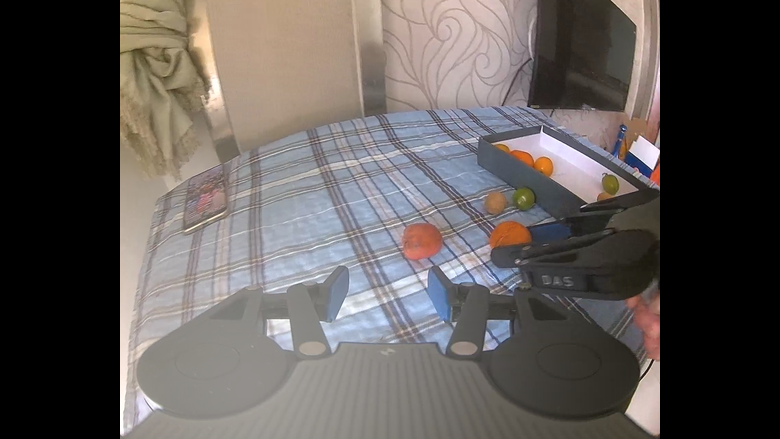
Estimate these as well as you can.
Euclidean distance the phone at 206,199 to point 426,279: 32.5 centimetres.
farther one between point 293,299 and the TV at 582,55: The TV at 582,55.
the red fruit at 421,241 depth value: 21.6 centimetres.
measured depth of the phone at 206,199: 30.7 centimetres.
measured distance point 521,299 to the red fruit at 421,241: 13.6 centimetres.
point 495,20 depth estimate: 50.9 centimetres.
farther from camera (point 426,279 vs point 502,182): Point 502,182.
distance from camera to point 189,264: 22.5 centimetres.
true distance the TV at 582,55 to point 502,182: 77.8 centimetres.
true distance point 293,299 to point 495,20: 79.2 centimetres.
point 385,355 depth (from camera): 5.7 centimetres.
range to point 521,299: 8.2 centimetres.
